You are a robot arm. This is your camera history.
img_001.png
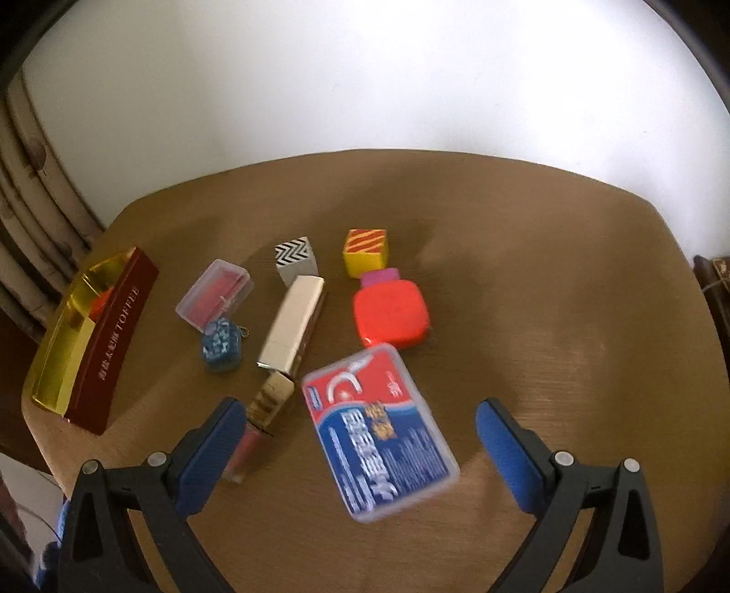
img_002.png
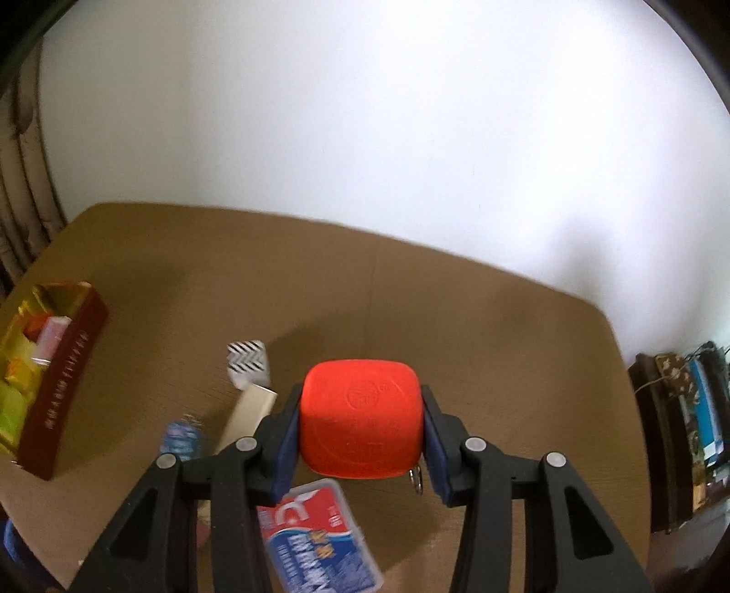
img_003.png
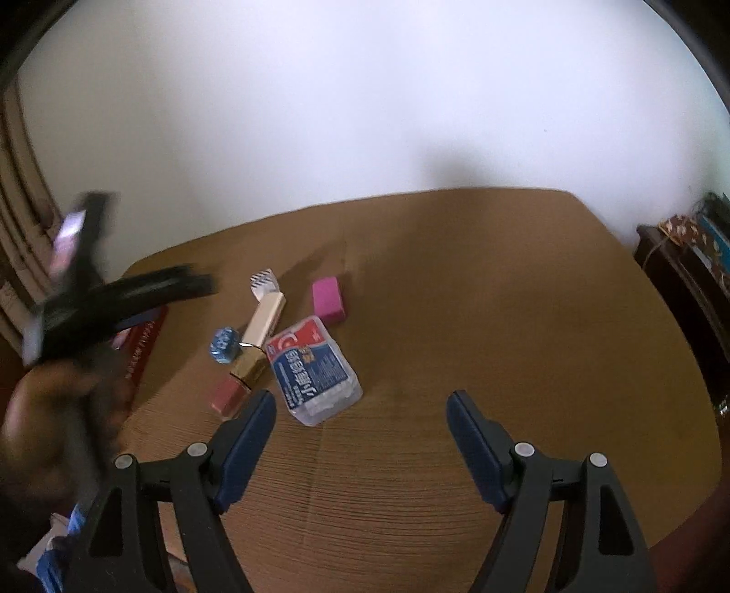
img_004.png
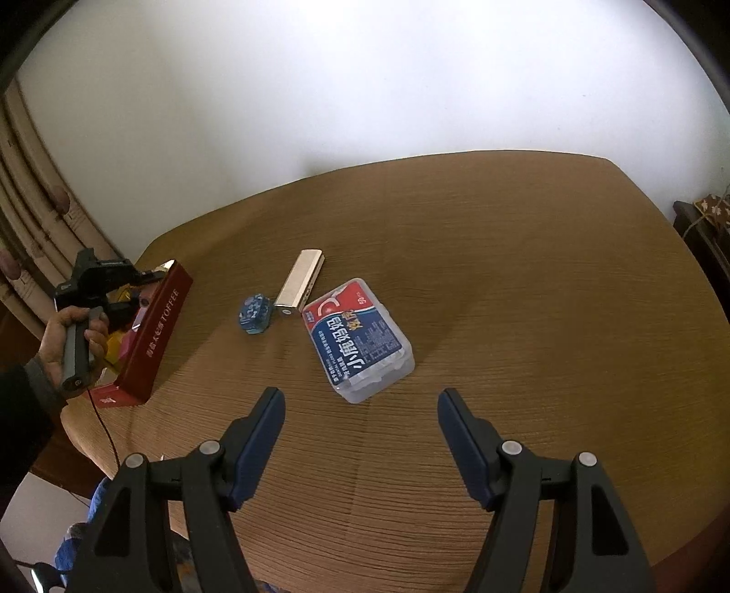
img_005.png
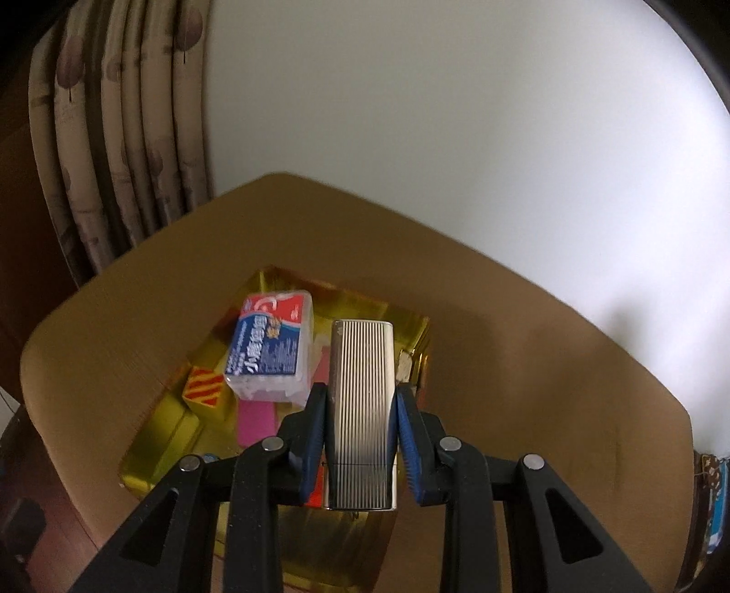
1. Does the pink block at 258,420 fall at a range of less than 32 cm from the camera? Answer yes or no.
yes
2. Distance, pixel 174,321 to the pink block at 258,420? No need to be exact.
approx. 17 cm
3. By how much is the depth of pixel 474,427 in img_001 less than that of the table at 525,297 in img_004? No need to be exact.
4 cm
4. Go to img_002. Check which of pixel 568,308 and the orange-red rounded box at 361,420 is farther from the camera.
pixel 568,308
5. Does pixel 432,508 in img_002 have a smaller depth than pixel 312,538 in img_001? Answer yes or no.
no
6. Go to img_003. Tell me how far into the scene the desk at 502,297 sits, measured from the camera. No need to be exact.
approx. 32 cm
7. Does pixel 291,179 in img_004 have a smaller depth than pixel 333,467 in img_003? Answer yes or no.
no
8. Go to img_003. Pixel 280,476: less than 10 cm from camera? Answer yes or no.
no
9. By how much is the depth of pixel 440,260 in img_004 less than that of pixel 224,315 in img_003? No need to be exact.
11 cm
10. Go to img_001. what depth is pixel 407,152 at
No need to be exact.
approx. 40 cm
